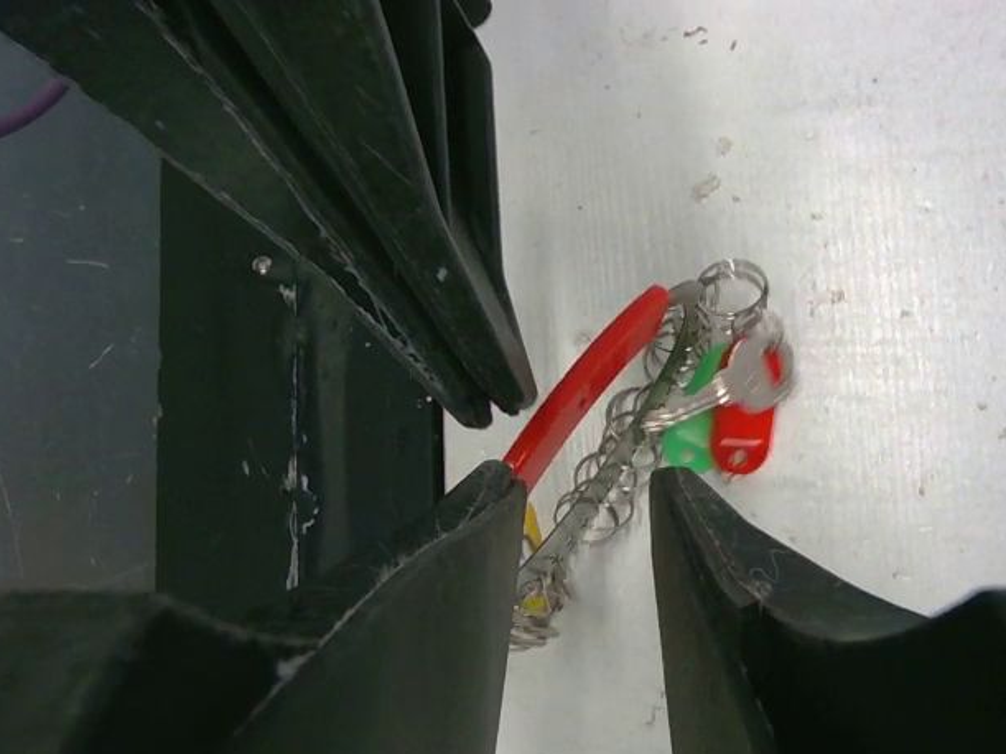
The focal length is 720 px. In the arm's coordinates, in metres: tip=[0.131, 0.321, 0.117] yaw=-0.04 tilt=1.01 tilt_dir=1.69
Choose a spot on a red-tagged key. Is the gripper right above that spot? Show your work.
Red-tagged key: at (740, 437)
Going straight down, the gripper lands at: (667, 479)
Error right in the picture ~ 0.026 m
Error up in the picture ~ 0.015 m
Picture right, in the arm's axes = (cos(yaw), sin(yaw)) = (cos(-0.04), sin(-0.04)) = (0.999, -0.040)
Picture up, in the arm's axes = (-sin(yaw), cos(yaw)) = (0.040, 0.999)
Move = error right * picture right + error up * picture up = 0.026 * (0.999, -0.040) + 0.015 * (0.040, 0.999) = (0.027, 0.014) m
Goal = tip + move = (0.131, 0.321) + (0.027, 0.014) = (0.158, 0.335) m
Length of the move = sqrt(0.027**2 + 0.014**2) = 0.030 m
Lined up (within 0.02 m)? 0.030 >= 0.02, so no
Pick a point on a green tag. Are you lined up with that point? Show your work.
Green tag: at (687, 435)
Going straight down, the gripper lands at: (667, 479)
Error right in the picture ~ 0.008 m
Error up in the picture ~ 0.015 m
Picture right, in the arm's axes = (cos(yaw), sin(yaw)) = (cos(-0.04), sin(-0.04)) = (0.999, -0.040)
Picture up, in the arm's axes = (-sin(yaw), cos(yaw)) = (0.040, 0.999)
Move = error right * picture right + error up * picture up = 0.008 * (0.999, -0.040) + 0.015 * (0.040, 0.999) = (0.009, 0.015) m
Goal = tip + move = (0.131, 0.321) + (0.009, 0.015) = (0.140, 0.336) m
Length of the move = sqrt(0.009**2 + 0.015**2) = 0.017 m
Lined up (within 0.02 m)? 0.017 < 0.02, so yes
